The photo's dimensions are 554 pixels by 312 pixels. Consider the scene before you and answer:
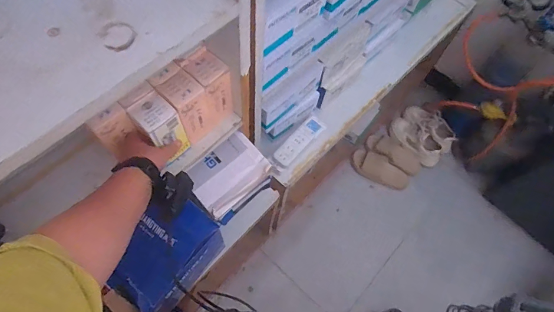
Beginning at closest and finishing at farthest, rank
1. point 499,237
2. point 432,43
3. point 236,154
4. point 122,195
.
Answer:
point 122,195, point 236,154, point 432,43, point 499,237

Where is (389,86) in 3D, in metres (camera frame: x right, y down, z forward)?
(0.357, -0.218, 1.088)

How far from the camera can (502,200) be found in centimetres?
139.1

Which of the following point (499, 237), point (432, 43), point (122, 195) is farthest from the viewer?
point (499, 237)

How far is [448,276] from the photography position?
1.354m

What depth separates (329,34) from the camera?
0.723m

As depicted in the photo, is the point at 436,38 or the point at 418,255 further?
the point at 418,255

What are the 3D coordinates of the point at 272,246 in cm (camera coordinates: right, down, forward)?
(-1.7, 34.6, 131.6)

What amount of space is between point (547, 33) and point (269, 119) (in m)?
1.011

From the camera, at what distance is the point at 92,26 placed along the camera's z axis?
390 millimetres

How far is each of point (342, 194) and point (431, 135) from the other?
0.452m

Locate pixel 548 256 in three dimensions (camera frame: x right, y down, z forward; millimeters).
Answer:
(1034, 383, 1312)

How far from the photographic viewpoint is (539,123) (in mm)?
1318

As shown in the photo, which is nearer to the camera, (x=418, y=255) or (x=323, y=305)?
(x=323, y=305)

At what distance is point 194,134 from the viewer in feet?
2.021

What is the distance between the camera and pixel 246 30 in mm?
469

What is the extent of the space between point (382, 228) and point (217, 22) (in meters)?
1.218

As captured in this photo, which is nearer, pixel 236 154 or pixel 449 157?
pixel 236 154

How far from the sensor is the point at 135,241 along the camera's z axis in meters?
0.627

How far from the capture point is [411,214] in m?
1.447

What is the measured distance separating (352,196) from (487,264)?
58.2cm

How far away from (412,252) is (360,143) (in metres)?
0.488

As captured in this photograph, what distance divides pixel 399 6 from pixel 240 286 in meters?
1.053
